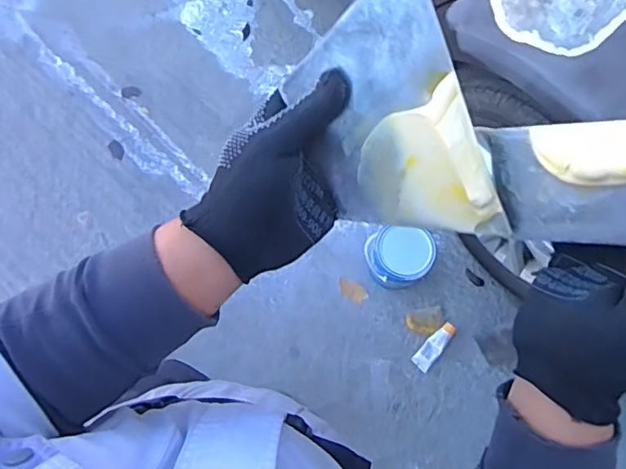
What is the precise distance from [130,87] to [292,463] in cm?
142.8

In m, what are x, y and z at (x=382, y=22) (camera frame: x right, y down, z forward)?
(0.041, -0.125, 0.336)

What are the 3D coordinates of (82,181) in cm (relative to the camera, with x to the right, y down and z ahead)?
(-61.7, -14.1, 152.3)

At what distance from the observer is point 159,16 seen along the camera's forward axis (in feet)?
5.530

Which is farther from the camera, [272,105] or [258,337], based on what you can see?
[258,337]

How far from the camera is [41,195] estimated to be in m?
1.553

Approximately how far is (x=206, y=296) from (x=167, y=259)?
40 mm

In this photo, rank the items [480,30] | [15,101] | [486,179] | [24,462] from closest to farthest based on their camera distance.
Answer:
1. [24,462]
2. [486,179]
3. [480,30]
4. [15,101]

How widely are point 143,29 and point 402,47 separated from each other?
152.1 centimetres

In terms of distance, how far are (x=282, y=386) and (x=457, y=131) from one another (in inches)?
46.40

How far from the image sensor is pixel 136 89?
5.254 ft

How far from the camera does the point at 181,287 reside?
0.375 meters

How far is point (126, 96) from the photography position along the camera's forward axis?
5.271ft

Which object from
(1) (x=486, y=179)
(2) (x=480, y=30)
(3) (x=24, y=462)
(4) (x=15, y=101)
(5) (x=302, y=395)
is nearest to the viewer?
(3) (x=24, y=462)

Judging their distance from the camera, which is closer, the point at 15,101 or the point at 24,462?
the point at 24,462

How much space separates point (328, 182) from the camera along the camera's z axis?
1.282 ft

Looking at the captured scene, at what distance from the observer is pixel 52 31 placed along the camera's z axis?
1680 millimetres

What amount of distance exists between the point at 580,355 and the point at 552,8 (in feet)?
2.271

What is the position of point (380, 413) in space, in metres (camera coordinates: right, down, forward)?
(0.167, 0.443, 1.403)

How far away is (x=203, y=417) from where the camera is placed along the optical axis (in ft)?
1.309

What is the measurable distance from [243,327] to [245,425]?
113.1 centimetres

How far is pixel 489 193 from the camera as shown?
349 mm

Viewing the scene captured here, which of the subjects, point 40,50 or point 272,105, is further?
point 40,50
